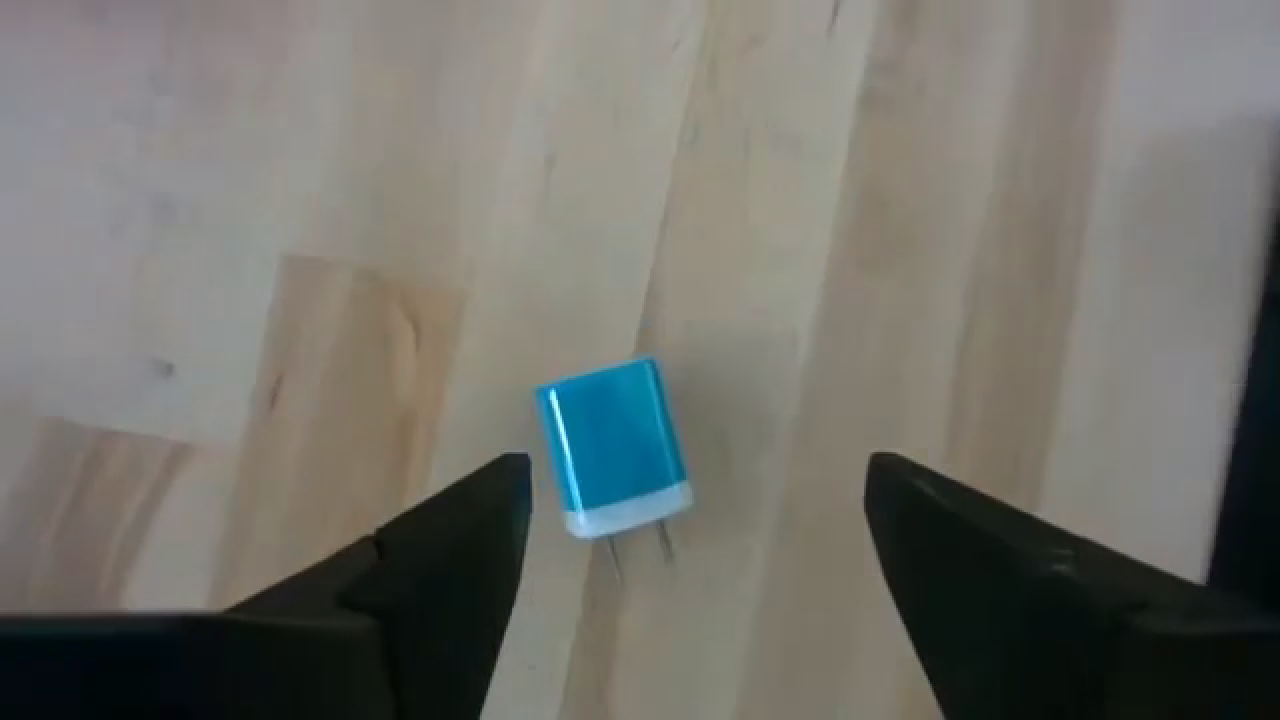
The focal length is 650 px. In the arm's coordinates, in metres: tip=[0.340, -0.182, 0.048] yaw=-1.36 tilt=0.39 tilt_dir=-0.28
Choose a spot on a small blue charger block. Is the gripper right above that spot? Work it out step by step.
Small blue charger block: pixel (603, 409)
Spot straight below the gripper: (669, 455)
Gap right in the picture ≈ -0.014 m
Gap up in the picture ≈ 0.010 m
Picture right, in the arm's axes = (cos(yaw), sin(yaw)) = (cos(-1.36), sin(-1.36)) = (0.209, -0.978)
Picture up, in the arm's axes = (-sin(yaw), cos(yaw)) = (0.978, 0.209)
Move = gap right * picture right + gap up * picture up = -0.014 * (0.209, -0.978) + 0.010 * (0.978, 0.209) = (0.007, 0.016) m
Target = tip + move = (0.340, -0.182) + (0.007, 0.016) = (0.347, -0.166) m
Length of the move = sqrt(0.007^2 + 0.016^2) = 0.017 m
Lined up (within 0.02 m)? 0.017 < 0.02, so yes
